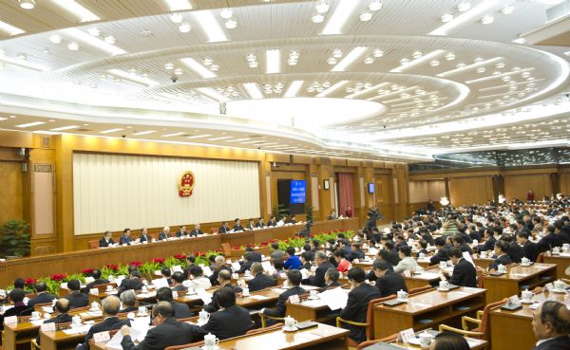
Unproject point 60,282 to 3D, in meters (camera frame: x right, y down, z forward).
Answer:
(-4.88, 2.33, 10.26)

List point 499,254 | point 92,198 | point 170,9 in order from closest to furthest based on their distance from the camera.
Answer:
point 170,9 → point 499,254 → point 92,198

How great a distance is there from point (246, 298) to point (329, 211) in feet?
63.0

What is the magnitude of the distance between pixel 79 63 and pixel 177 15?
3.24 meters

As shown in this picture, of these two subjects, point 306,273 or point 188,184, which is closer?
point 306,273

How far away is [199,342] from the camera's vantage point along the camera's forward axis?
164 inches

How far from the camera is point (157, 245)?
43.3ft

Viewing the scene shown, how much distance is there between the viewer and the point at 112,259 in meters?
12.1

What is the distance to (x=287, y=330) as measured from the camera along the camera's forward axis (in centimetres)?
438

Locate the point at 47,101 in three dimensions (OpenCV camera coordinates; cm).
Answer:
(-537, -168, 1069)

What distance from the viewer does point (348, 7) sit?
6469 mm

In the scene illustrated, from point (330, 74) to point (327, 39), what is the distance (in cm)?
233

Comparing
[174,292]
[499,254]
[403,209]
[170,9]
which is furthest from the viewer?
[403,209]

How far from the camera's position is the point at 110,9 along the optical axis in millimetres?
5352

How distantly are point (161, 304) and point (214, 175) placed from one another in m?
15.6

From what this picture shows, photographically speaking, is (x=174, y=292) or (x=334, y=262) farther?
(x=334, y=262)

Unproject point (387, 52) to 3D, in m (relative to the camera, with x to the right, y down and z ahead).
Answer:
(1.85, -2.22, 8.54)

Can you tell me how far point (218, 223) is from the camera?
1980cm

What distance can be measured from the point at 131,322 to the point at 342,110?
13.5 metres

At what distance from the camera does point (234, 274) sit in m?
8.94

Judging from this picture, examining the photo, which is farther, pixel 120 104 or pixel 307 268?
pixel 120 104

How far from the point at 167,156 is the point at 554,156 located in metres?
27.4

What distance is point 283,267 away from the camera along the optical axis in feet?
30.8
